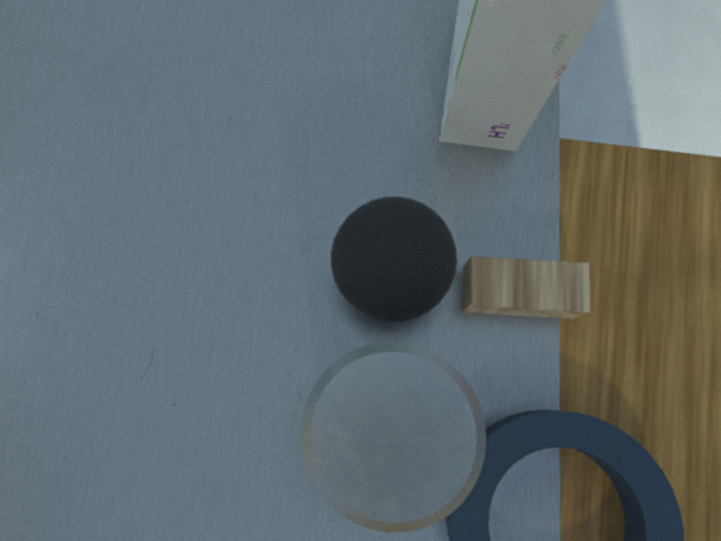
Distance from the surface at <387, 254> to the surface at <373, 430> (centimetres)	9.6cm
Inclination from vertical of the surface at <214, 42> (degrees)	90 deg
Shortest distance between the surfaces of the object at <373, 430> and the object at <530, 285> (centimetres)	4.3cm
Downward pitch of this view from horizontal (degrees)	78 deg
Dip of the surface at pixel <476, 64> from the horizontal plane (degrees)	90 deg
